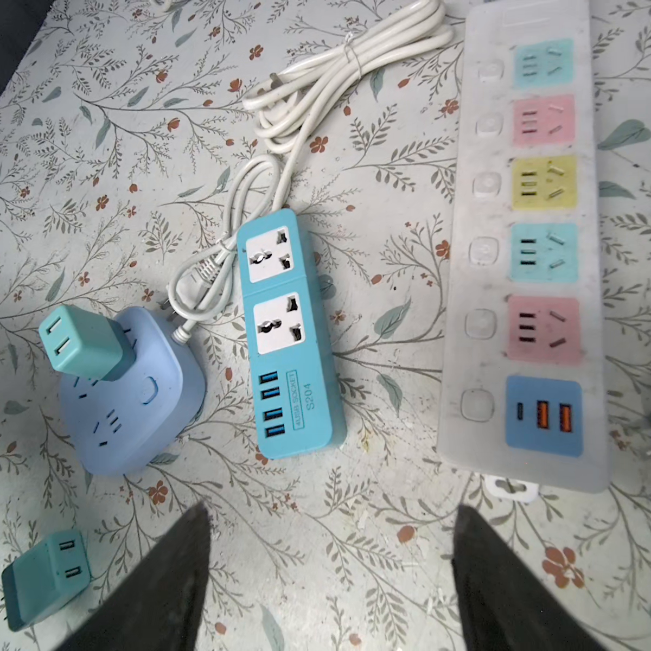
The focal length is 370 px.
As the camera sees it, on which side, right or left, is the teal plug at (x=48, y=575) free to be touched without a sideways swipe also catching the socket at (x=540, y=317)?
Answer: left
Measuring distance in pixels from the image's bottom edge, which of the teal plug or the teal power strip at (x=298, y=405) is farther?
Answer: the teal power strip
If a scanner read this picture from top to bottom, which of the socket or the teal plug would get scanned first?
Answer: the socket
